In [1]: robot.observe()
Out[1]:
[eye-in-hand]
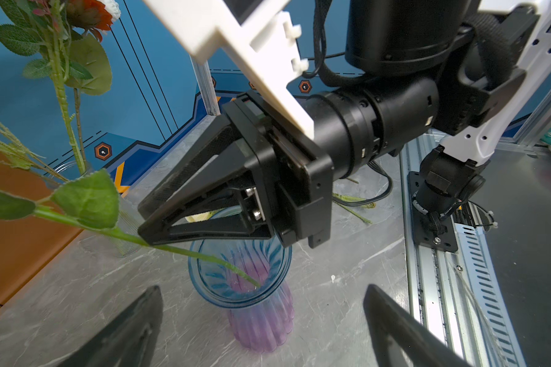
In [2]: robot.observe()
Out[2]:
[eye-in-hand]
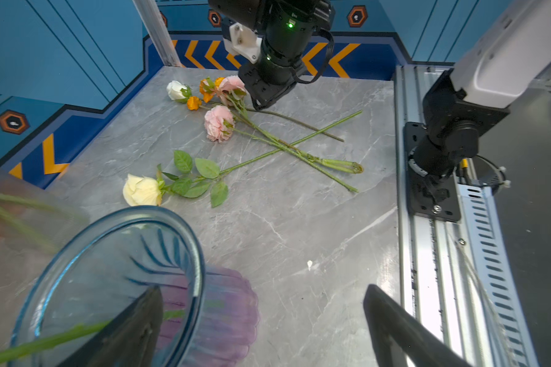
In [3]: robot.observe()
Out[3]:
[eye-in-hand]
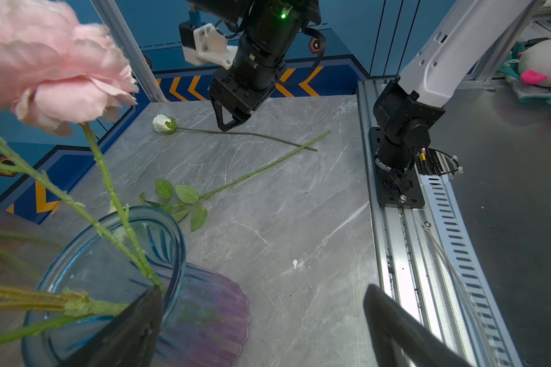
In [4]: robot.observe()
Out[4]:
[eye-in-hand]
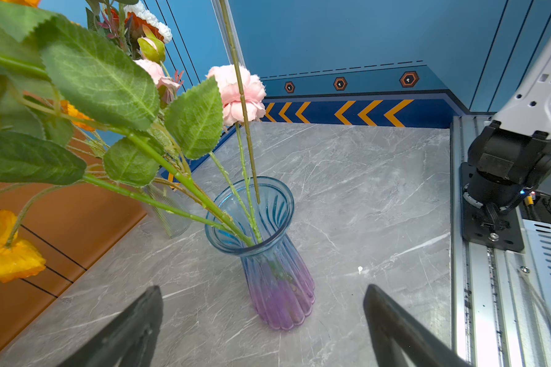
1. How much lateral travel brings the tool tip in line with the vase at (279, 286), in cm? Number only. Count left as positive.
-2.3
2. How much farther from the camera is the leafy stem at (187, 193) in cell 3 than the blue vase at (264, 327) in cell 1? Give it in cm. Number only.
16.3
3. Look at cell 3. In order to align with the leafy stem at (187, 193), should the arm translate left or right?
left
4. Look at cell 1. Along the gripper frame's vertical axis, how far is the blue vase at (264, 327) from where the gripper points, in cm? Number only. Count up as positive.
-19.3
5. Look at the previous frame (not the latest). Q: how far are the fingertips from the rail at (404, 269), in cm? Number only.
31.0
